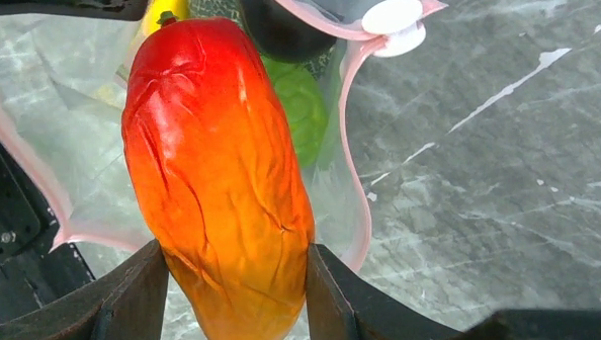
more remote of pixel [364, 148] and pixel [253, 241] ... pixel [364, 148]
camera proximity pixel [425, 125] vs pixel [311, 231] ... pixel [311, 231]
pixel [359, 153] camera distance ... 36.3 cm
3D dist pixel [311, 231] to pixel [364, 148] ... 22.9 cm
